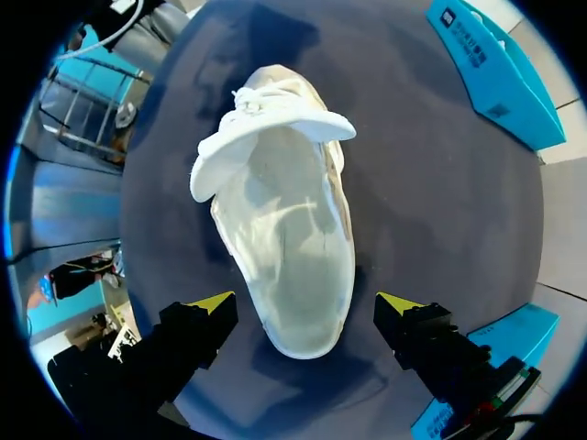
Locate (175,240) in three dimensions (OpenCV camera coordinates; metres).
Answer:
(-0.183, 0.021, 0.226)

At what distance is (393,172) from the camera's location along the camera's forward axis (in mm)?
215

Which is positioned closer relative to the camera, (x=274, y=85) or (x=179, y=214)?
(x=274, y=85)

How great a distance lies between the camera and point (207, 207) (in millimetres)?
223

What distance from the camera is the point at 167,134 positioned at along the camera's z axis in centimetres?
22.2

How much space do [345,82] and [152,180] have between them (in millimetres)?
321

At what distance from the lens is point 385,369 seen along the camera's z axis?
8.84 inches

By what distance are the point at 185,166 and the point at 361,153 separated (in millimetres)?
235

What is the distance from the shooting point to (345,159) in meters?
0.216

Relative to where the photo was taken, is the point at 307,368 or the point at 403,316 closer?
the point at 403,316

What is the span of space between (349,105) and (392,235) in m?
0.174

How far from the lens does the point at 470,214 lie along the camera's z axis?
0.211 meters

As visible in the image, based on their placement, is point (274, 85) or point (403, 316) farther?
point (274, 85)

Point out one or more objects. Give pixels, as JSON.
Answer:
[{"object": "white lace-up sneaker", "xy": [283, 210]}]

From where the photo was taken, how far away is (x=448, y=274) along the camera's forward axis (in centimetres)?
21.6

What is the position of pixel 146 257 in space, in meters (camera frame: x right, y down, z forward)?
(-0.258, 0.051, 0.230)

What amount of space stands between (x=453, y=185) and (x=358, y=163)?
14.8 centimetres

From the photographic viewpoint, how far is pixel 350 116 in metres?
0.214
